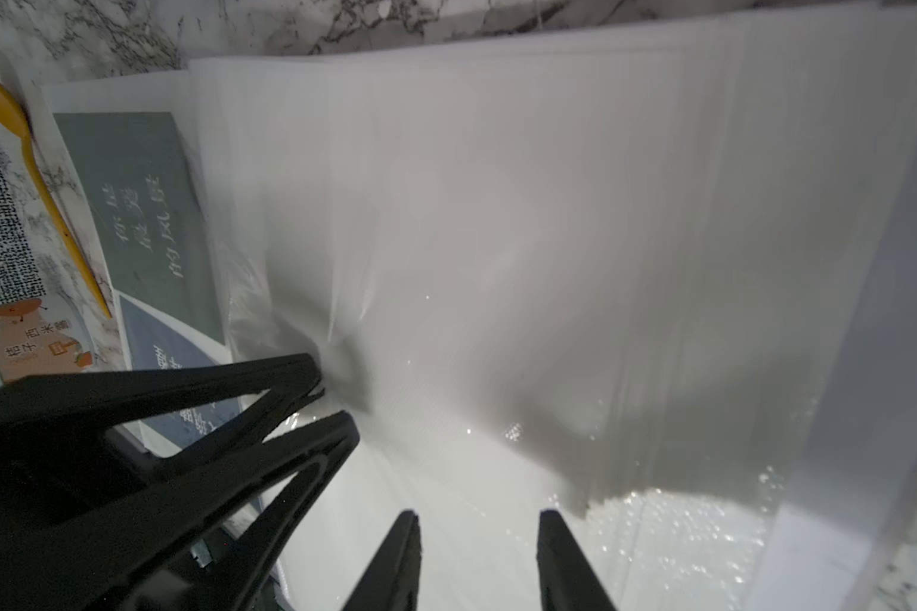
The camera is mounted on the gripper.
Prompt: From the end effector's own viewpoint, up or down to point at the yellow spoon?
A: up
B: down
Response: A

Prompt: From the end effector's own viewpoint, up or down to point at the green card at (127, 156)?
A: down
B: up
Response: B

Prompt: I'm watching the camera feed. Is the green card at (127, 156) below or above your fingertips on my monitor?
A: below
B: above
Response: B

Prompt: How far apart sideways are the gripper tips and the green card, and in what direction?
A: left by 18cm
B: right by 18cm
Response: A

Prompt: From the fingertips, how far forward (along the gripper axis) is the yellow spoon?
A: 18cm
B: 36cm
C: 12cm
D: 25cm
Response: D

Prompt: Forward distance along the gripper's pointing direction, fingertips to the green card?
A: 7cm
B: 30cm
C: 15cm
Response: C

